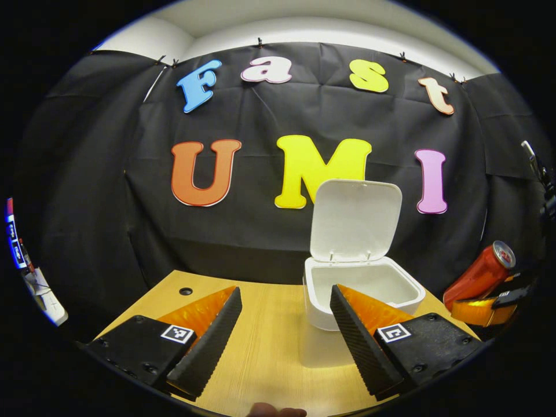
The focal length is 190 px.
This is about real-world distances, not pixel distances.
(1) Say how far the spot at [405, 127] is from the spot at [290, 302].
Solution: around 0.892 metres
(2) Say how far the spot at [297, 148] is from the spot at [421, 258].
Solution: around 0.748 metres
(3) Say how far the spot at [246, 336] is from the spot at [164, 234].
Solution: around 0.545 metres
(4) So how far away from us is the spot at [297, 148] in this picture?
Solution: around 0.625 metres
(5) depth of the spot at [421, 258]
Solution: around 0.606 metres
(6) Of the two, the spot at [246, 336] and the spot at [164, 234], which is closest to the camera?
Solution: the spot at [246, 336]
